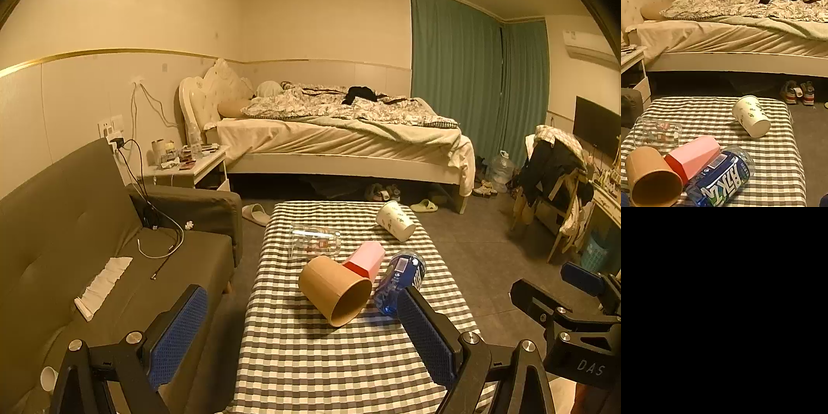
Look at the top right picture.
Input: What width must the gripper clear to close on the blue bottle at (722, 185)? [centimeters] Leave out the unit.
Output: 6.1
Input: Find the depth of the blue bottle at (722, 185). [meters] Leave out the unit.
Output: 0.336
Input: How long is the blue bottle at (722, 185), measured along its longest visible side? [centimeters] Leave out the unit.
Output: 12.3
